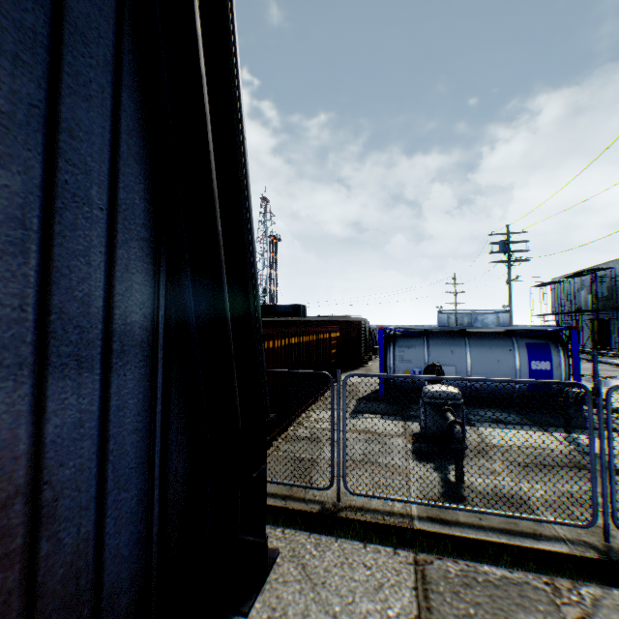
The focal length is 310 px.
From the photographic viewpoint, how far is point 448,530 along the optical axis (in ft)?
14.9

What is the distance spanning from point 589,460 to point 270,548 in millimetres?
4563

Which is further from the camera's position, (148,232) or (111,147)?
(148,232)

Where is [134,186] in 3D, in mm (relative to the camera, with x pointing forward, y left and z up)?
(2033, 1147, 810)

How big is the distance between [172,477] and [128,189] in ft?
6.80

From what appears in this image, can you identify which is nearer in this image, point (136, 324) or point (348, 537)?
point (136, 324)

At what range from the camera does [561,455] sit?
721 centimetres

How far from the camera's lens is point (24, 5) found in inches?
56.4

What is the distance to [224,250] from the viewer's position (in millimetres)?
2848

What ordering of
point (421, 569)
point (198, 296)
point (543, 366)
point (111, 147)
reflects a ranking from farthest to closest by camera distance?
point (543, 366)
point (421, 569)
point (198, 296)
point (111, 147)

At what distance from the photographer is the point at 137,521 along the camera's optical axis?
2.02m

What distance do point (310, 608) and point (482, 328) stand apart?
37.7 feet

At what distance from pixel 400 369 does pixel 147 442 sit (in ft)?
37.8

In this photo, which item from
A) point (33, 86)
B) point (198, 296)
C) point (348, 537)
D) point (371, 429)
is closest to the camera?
point (33, 86)

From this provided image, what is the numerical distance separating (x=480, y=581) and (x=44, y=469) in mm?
3806

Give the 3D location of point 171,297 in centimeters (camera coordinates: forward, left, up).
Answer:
(235, 105, 9)

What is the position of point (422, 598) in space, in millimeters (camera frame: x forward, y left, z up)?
(2828, -1030, -2638)

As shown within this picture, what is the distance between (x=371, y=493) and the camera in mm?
5180

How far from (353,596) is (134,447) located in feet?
8.11

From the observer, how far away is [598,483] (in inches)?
233

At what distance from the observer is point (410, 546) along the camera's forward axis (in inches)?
175

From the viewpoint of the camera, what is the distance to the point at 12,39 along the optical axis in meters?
1.38
